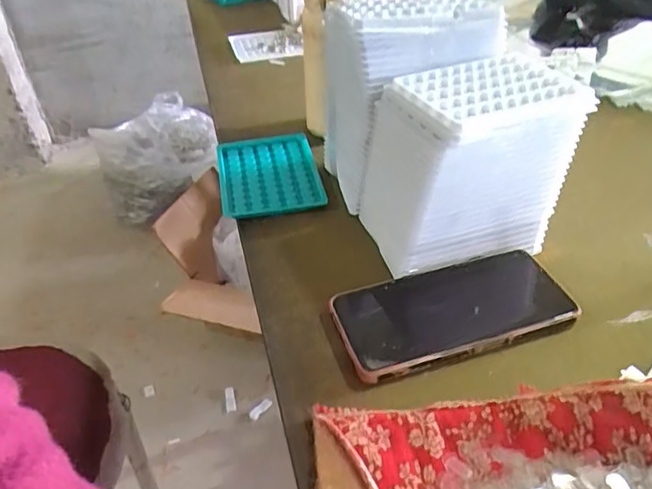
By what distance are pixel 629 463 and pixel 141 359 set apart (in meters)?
1.143

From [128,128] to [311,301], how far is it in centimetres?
133.5

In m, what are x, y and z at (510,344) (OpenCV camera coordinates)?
(0.125, 0.068, 0.375)

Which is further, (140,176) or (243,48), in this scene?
(140,176)

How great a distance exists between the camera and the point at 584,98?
1.306 ft

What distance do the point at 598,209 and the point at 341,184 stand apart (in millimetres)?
243

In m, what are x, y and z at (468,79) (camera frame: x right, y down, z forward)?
(0.106, -0.123, 0.412)

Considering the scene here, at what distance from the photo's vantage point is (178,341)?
4.222 ft

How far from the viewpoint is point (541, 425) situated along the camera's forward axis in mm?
317

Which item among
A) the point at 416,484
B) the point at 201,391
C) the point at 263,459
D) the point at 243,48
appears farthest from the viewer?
the point at 201,391

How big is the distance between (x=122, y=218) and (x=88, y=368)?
1000 mm

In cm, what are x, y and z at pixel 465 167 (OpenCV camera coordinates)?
(9.4, -5.2, 37.4)

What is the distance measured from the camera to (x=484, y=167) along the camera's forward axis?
1.254 ft

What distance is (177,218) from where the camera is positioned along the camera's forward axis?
121.2cm

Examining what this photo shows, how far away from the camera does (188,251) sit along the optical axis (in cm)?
122.0

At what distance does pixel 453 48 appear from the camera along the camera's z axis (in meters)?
0.427

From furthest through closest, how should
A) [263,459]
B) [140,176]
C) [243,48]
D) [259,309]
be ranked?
[140,176] > [263,459] > [243,48] > [259,309]

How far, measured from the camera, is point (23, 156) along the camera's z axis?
1.800 metres

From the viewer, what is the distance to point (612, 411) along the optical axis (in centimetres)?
31.2

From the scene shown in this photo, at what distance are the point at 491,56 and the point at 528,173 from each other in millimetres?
106

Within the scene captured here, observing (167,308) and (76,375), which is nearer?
(76,375)

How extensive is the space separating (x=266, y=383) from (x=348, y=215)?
0.818m
